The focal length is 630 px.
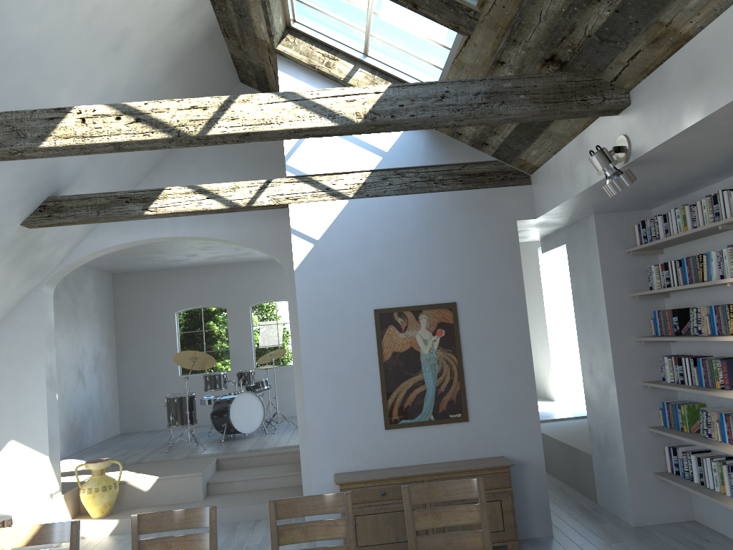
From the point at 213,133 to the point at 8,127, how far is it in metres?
1.16

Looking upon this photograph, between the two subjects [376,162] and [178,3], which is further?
[376,162]

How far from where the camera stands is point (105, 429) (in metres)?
10.9

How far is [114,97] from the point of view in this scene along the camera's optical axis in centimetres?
528

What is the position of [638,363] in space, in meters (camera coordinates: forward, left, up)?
(5.67, -2.43, -0.79)

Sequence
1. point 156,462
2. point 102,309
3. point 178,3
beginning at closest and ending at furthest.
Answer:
point 178,3, point 156,462, point 102,309

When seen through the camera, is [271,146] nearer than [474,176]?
No

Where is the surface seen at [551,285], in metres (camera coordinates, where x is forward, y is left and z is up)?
(10.60, -3.09, -0.17)

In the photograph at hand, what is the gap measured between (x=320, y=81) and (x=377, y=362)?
8.50 feet

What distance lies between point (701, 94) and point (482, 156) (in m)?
2.73

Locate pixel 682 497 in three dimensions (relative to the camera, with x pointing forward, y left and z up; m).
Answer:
(5.57, -2.77, -1.95)

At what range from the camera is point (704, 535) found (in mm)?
5165

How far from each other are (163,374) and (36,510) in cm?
528

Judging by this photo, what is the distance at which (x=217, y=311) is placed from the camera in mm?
12013

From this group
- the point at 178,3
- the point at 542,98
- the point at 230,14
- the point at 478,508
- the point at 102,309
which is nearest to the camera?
the point at 478,508

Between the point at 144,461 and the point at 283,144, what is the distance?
4561 millimetres

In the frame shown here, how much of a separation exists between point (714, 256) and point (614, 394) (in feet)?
5.37

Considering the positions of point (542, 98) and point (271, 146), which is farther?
point (271, 146)

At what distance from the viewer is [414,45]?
5.13m

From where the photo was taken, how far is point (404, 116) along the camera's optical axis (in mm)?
3763

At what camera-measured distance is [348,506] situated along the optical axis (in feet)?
11.5

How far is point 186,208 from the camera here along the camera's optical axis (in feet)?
18.5

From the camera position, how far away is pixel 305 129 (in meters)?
3.75
